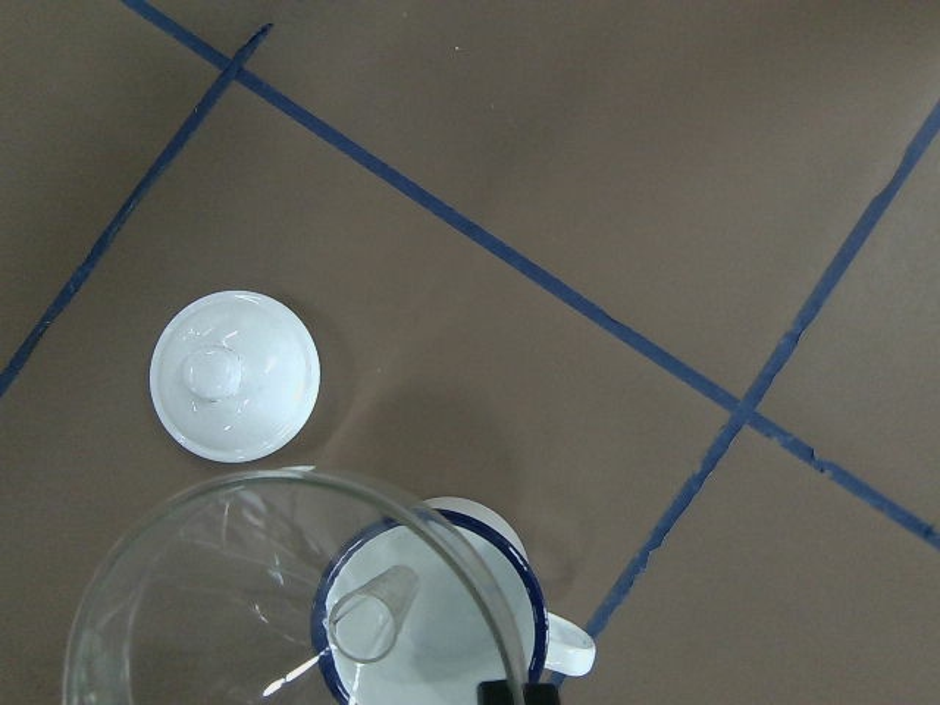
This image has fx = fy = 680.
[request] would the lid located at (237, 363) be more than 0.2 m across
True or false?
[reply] False
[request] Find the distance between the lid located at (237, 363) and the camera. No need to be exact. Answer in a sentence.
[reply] Looking through the camera, the lid located at (237, 363) is about 16 in away.
